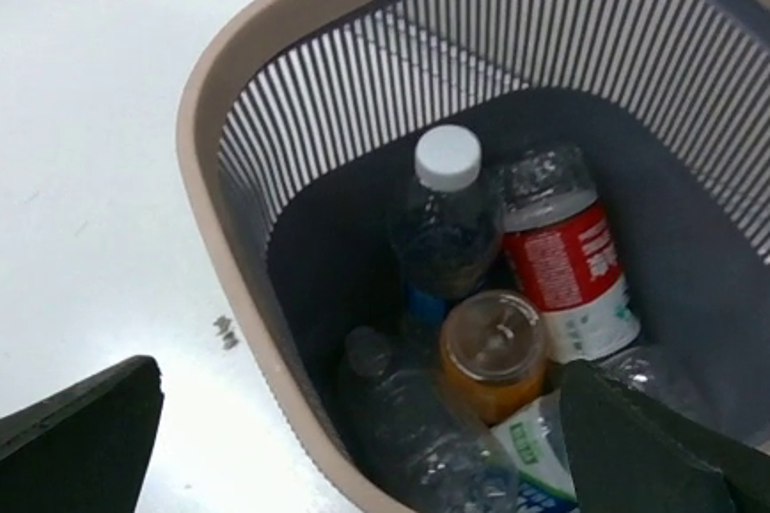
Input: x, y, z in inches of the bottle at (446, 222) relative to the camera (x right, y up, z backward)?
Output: (1.3, 1.3, -14.7)
